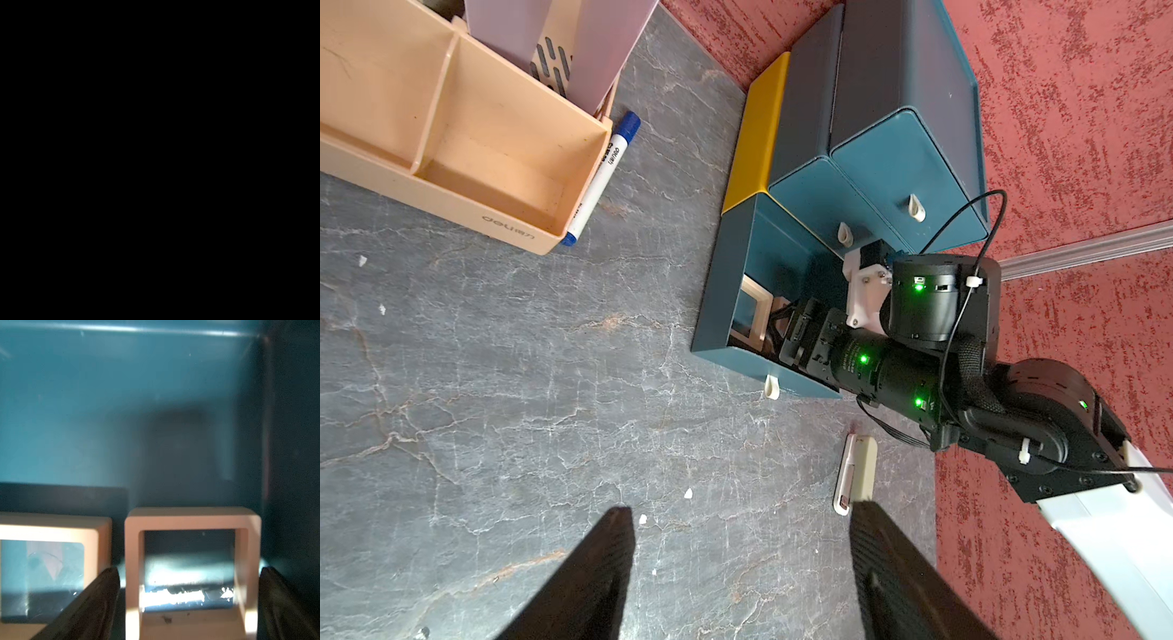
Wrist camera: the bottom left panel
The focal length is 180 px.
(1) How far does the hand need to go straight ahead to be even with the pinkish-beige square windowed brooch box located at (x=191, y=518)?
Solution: 10 millimeters
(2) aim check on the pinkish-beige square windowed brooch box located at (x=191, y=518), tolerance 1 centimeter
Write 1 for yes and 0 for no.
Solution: 0
